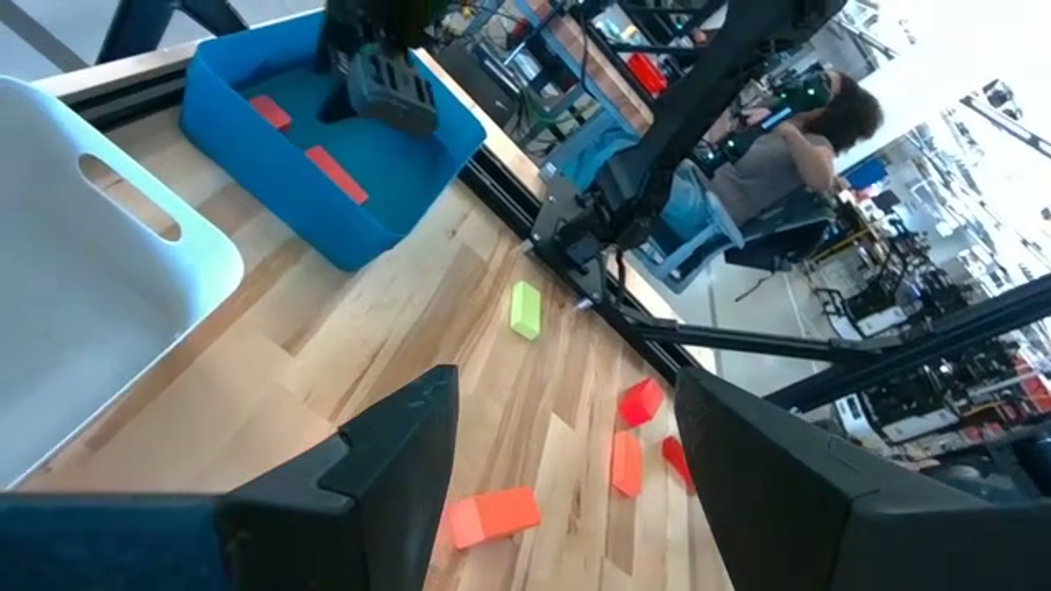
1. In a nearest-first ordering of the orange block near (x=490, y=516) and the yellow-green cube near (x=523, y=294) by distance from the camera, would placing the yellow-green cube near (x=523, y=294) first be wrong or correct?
wrong
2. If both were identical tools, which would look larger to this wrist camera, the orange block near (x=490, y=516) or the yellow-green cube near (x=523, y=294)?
the orange block
